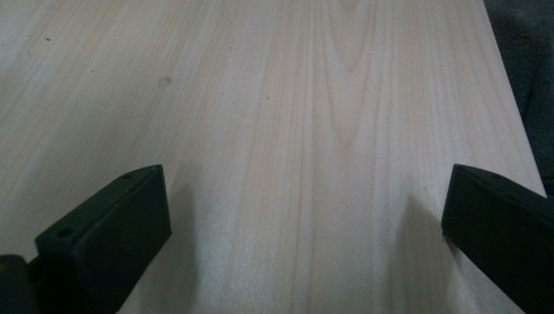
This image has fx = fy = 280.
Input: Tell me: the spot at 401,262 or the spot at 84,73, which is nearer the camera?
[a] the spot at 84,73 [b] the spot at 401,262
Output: b
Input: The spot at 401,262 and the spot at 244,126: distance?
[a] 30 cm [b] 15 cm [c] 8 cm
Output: c
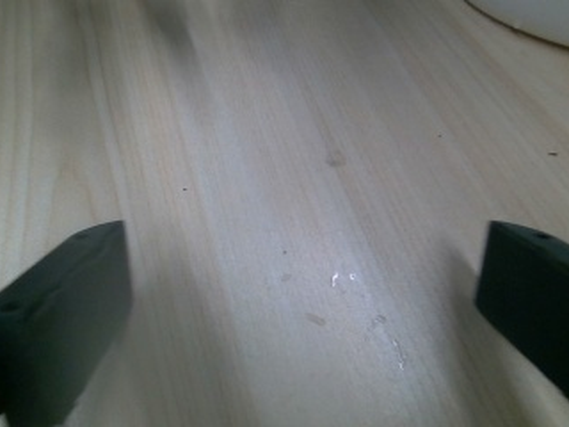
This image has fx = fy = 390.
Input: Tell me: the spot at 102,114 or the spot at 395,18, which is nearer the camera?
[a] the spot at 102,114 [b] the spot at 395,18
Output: a
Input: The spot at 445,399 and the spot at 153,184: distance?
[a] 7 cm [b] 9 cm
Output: b
